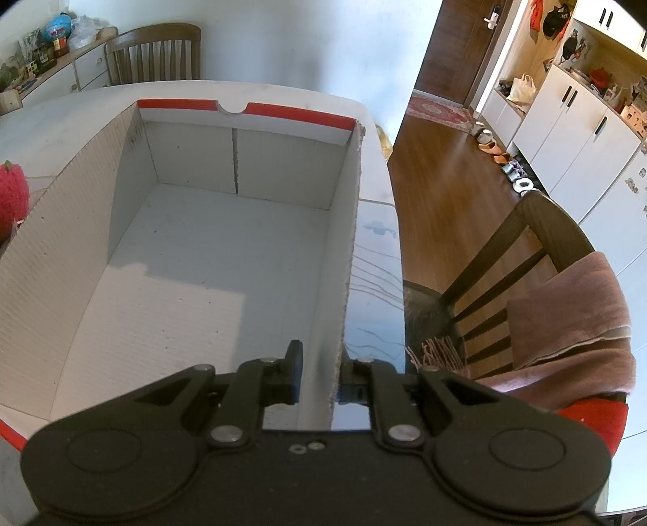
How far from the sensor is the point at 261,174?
27.8cm

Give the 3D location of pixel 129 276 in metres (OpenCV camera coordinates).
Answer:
(-0.175, -0.001, 0.235)

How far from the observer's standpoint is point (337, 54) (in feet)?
3.097

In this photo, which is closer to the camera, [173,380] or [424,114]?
[173,380]

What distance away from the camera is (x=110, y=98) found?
41.1 cm

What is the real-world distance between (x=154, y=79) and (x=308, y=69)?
2.178ft

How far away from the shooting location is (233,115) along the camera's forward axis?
0.223 metres

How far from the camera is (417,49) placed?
0.887m

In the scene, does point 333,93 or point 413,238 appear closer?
point 333,93

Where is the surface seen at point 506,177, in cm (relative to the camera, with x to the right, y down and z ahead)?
(143.6, -78.1, 192.6)

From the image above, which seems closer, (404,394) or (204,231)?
(404,394)

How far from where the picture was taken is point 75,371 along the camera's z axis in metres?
0.179

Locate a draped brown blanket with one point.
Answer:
[566,319]

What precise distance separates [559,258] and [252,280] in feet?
1.551

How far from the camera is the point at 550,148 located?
1.488m

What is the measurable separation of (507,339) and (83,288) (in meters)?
0.657

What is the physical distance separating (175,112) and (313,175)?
146 millimetres

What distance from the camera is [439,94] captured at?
2.436m
